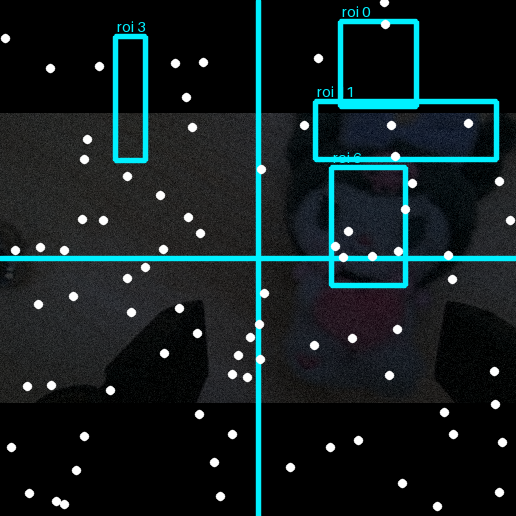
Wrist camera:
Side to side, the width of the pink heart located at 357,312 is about 1.1 inches.
